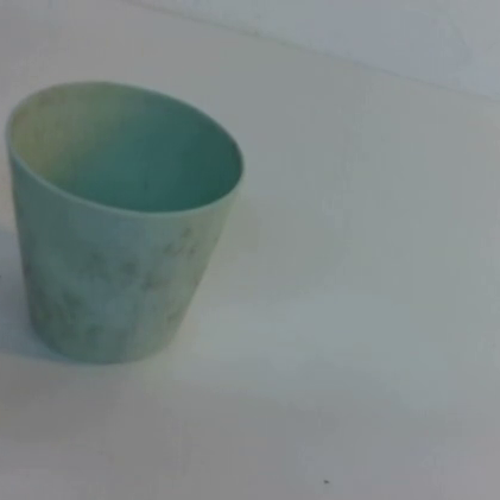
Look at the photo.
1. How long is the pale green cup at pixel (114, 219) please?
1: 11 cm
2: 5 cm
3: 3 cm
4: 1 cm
1
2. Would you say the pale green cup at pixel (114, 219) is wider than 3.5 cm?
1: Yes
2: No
1
